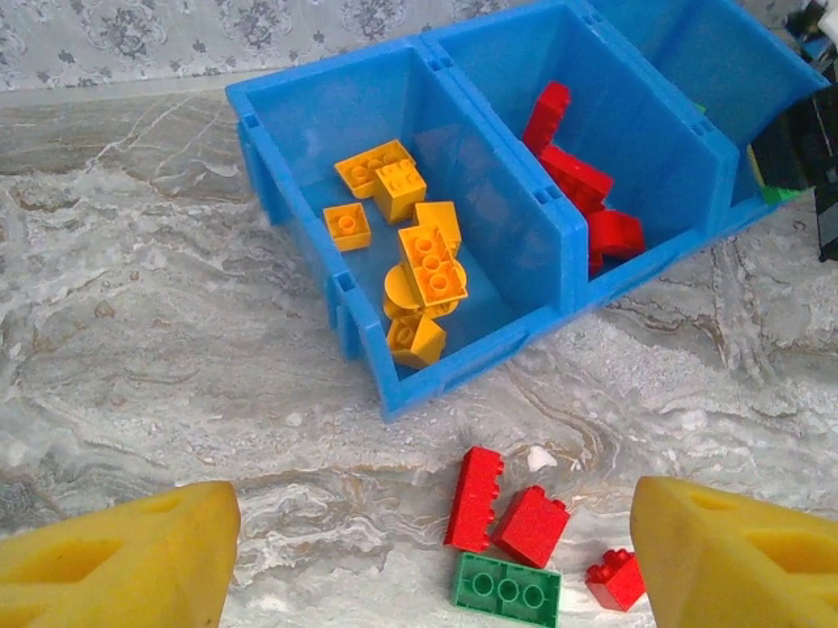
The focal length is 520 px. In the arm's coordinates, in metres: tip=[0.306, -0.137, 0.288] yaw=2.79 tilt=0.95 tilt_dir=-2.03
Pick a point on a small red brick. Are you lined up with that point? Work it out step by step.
Small red brick: at (614, 578)
Going straight down, the gripper lands at: (374, 568)
Offset right in the image ≈ 0.147 m
Offset up in the image ≈ -0.007 m
Image right, in the arm's axes = (cos(yaw), sin(yaw)) = (cos(2.79), sin(2.79)) = (-0.939, 0.344)
Image up, in the arm's axes = (-sin(yaw), cos(yaw)) = (-0.344, -0.939)
Move = offset right × image right + offset up × image up = 0.147 × (-0.939, 0.344) + (-0.007) × (-0.344, -0.939) = (-0.136, 0.057) m
Target = tip + move = (0.306, -0.137) + (-0.136, 0.057) = (0.170, -0.080) m
Distance to move = √((-0.136)² + 0.057²) = 0.147 m
Lined up (within 0.02 m)? 0.147 ≥ 0.02, so no
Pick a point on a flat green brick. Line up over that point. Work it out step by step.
Flat green brick: at (507, 590)
Going straight down, the gripper lands at: (374, 568)
Offset right in the image ≈ 0.083 m
Offset up in the image ≈ -0.012 m
Image right, in the arm's axes = (cos(yaw), sin(yaw)) = (cos(2.79), sin(2.79)) = (-0.939, 0.344)
Image up, in the arm's axes = (-sin(yaw), cos(yaw)) = (-0.344, -0.939)
Move = offset right × image right + offset up × image up = 0.083 × (-0.939, 0.344) + (-0.012) × (-0.344, -0.939) = (-0.074, 0.040) m
Target = tip + move = (0.306, -0.137) + (-0.074, 0.040) = (0.232, -0.097) m
Distance to move = √((-0.074)² + 0.040²) = 0.084 m
Lined up before the move (within 0.02 m)? 0.084 ≥ 0.02, so no
